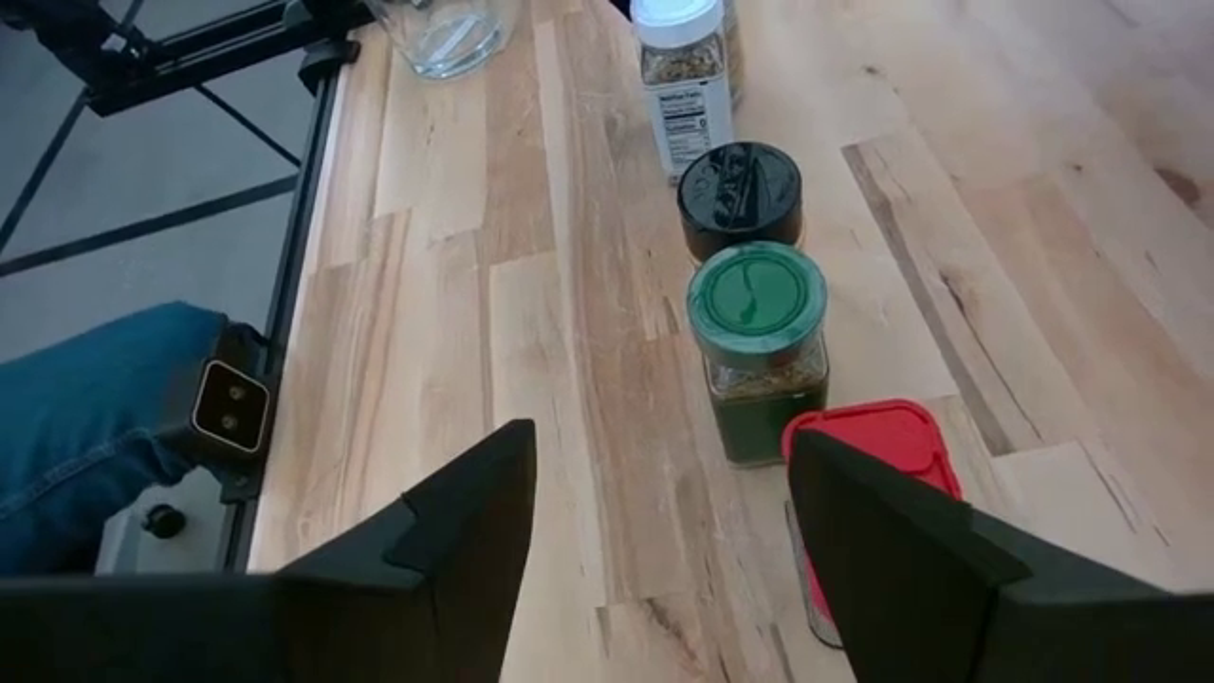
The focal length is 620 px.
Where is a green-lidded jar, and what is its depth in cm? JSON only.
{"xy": [755, 293], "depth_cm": 20.2}
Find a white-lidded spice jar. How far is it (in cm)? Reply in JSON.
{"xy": [685, 65], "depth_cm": 29.8}
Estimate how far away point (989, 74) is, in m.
0.364
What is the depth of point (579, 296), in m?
0.356
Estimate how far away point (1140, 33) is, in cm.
35.1
